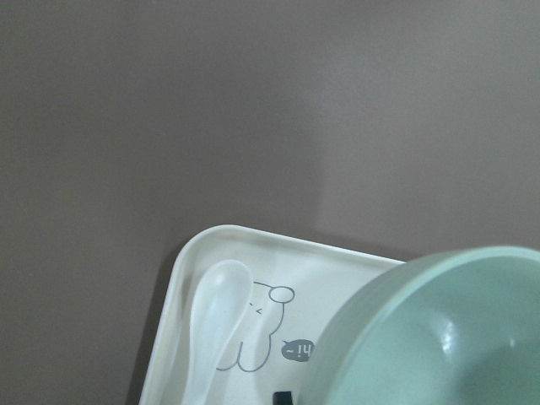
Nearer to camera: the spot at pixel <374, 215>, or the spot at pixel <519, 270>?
spot at pixel <519, 270>
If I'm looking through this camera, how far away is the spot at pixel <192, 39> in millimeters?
254
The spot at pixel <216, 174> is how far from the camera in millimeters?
262
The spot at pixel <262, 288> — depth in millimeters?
273
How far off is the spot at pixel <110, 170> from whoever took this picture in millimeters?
241
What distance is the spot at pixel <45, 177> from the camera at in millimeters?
230
